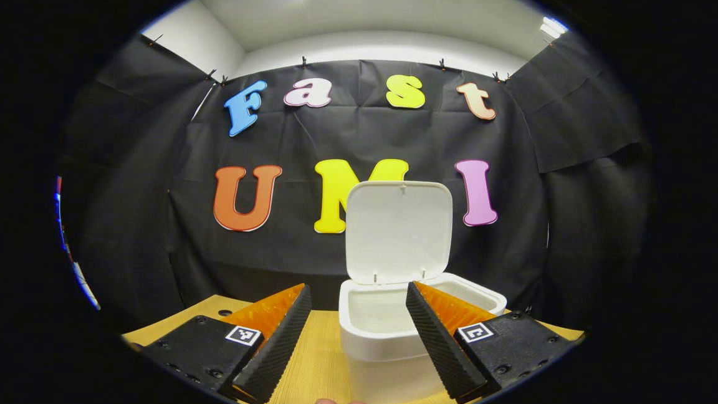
> Compute the depth of the spot at (487, 198) in camera coordinates. (in centimeters) Return JSON.
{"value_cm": 70.8}
> What's the distance from my viewpoint to the spot at (216, 126) in centimeters? Return JSON.
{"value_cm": 73.5}
> Checking: how far is the spot at (232, 186) from my camera right now in centimeters? Return JSON.
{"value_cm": 70.8}
> is the spot at (257, 200) closer than 200 cm to the camera
Return JSON.
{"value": true}
